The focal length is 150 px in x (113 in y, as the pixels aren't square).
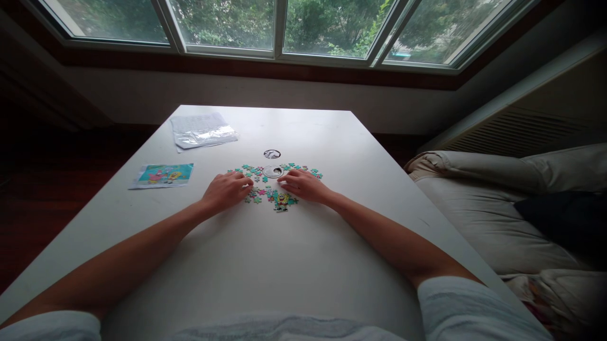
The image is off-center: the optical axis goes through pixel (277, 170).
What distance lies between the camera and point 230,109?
76.6cm

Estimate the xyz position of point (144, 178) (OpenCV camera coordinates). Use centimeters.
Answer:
(-39.0, 3.3, 43.5)

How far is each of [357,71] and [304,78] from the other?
43.3cm

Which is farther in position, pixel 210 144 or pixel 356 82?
pixel 356 82

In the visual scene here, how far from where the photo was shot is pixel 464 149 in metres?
1.576

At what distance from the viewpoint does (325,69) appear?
46.74 inches

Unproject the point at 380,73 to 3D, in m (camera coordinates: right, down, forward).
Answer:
(0.864, -1.064, 1.229)

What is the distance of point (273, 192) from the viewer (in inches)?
16.28

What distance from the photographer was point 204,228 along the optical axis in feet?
1.114

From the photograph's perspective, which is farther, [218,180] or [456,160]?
[456,160]

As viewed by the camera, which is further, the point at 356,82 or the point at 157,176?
the point at 356,82

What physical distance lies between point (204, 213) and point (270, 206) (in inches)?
6.25

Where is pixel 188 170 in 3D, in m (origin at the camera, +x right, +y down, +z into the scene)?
(-0.276, 0.004, 0.461)

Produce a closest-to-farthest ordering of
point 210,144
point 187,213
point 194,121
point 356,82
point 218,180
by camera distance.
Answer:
point 187,213 → point 218,180 → point 210,144 → point 194,121 → point 356,82

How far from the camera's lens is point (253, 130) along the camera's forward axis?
2.070ft

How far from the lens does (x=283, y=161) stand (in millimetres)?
508

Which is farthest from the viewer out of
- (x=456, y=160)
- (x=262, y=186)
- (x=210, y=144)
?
(x=456, y=160)

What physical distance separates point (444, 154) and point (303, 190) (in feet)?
4.254

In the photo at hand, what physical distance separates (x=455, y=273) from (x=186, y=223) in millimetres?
467

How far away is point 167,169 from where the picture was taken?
1.513ft

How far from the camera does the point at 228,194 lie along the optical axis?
32.5 cm

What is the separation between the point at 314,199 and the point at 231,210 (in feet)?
0.683

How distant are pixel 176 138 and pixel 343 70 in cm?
142.8
